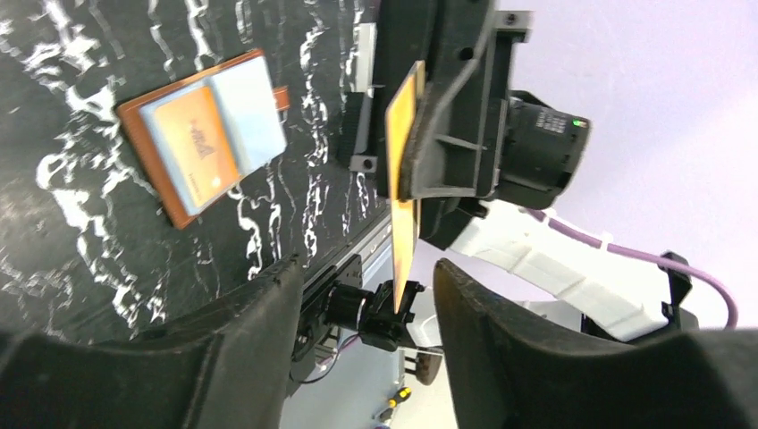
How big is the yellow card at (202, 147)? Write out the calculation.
Actual size ≈ 8.4 cm
Edge pixels: (179, 98), (223, 190)
Size in pixels = √((223 - 179)² + (190 - 98)²) = 102 px
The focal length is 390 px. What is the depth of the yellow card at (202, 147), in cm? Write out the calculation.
Depth = focal length · actual size / size in pixels = 390 · 8.4 / 102 = 32.1 cm
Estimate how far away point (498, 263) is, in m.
0.34
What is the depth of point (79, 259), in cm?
25.3
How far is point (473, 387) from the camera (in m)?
0.08
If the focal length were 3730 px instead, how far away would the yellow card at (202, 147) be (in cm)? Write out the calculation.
Depth = focal length · actual size / size in pixels = 3730 · 8.4 / 102 = 307.2 cm
